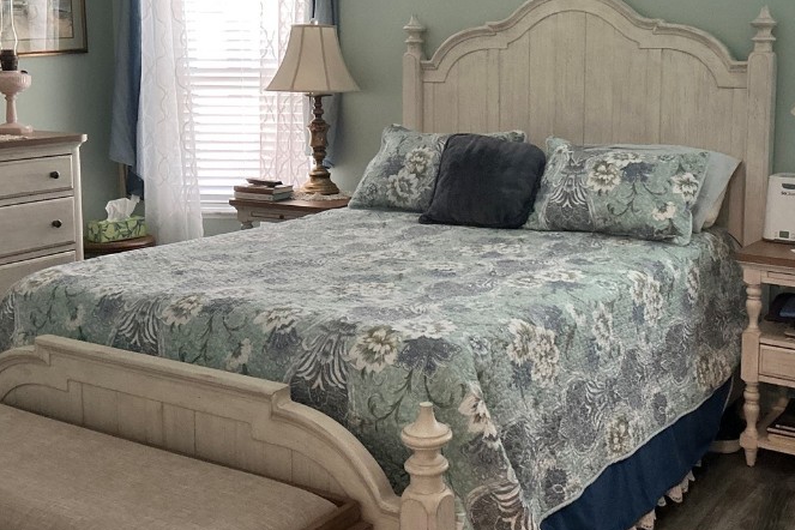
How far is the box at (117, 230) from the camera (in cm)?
484.5
